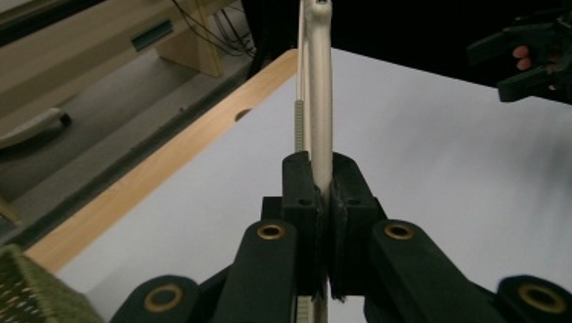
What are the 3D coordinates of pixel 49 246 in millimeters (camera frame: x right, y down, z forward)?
(-347, 124, 478)

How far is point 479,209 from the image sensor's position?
1.326ft

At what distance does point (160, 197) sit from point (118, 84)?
5.811 ft

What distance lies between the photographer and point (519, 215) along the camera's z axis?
391 millimetres

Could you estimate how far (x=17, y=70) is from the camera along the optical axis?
3.796 feet

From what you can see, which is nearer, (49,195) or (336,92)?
(336,92)

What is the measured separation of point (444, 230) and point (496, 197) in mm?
86

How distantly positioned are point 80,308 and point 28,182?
4.896ft

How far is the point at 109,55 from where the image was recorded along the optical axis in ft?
4.528

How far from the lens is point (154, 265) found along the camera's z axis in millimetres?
412

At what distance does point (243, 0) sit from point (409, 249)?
5.457 ft

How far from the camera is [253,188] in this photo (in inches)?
18.76

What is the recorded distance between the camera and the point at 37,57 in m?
1.186

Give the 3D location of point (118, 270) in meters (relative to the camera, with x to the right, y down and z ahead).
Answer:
(-0.212, 0.138, 0.414)

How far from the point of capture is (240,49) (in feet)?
6.463

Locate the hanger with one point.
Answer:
[322, 75]

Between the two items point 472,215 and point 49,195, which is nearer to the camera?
point 472,215

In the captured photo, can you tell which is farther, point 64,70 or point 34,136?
point 34,136
